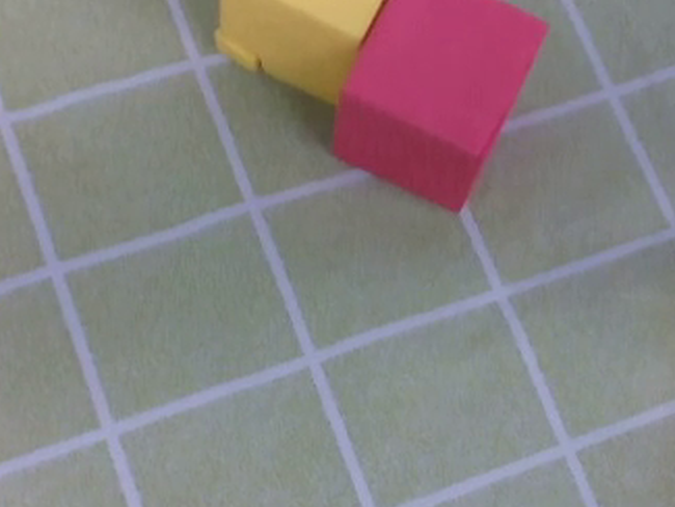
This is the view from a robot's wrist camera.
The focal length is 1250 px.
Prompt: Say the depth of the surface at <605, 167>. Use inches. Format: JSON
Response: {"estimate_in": 12.7}

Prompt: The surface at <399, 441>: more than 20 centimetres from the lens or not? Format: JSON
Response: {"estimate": true}

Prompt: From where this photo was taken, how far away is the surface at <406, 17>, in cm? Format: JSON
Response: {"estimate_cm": 29.0}

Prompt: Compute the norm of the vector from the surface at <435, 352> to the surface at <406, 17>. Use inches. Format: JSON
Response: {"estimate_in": 3.1}

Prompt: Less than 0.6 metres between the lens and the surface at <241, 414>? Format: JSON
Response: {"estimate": true}

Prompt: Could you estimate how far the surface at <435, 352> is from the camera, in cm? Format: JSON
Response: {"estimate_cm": 30.2}

